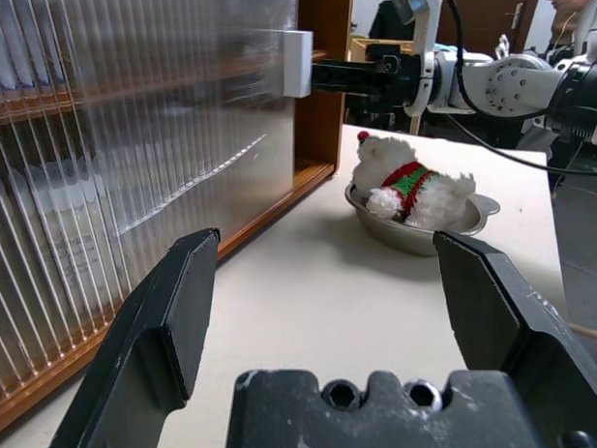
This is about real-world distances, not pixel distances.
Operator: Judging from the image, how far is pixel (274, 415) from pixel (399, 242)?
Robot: 320mm
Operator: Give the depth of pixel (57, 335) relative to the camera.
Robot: 233mm
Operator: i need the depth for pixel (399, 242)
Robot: 360mm
